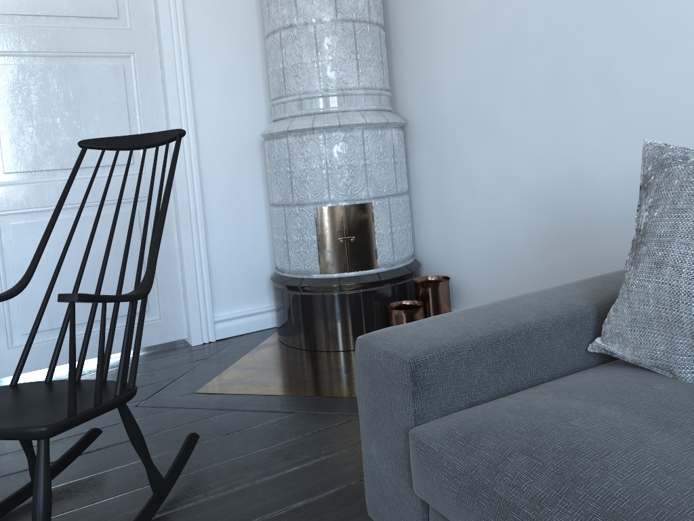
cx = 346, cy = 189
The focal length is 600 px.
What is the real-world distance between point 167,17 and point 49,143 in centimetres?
83

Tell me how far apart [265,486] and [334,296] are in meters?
1.15

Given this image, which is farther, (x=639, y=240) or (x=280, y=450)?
(x=280, y=450)

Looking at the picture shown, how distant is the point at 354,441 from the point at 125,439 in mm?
780

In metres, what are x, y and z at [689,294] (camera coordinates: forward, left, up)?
(1.07, -0.61, -0.19)

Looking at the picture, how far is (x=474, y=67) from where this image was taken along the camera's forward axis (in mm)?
2565

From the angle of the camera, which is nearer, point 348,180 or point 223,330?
point 348,180

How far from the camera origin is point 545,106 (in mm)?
2239

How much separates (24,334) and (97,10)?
156 centimetres

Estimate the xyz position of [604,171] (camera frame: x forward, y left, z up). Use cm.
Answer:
(204, -88, 6)

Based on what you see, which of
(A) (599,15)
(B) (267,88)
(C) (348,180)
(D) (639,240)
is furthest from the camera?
(B) (267,88)

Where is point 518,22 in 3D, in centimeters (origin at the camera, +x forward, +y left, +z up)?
(232, -66, 65)

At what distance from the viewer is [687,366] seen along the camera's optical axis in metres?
1.10

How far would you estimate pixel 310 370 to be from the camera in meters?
2.50

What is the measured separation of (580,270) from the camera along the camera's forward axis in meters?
2.17

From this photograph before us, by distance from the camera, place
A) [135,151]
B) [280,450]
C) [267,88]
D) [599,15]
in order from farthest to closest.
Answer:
[267,88]
[135,151]
[599,15]
[280,450]

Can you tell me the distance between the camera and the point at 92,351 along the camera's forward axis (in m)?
2.87

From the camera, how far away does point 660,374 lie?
116 cm

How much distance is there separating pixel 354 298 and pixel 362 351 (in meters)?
1.46

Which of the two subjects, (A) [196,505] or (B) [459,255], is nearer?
(A) [196,505]

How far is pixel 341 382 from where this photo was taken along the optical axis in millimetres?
2324

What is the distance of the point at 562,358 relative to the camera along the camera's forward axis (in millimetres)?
1282

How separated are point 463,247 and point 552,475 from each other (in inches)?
74.5
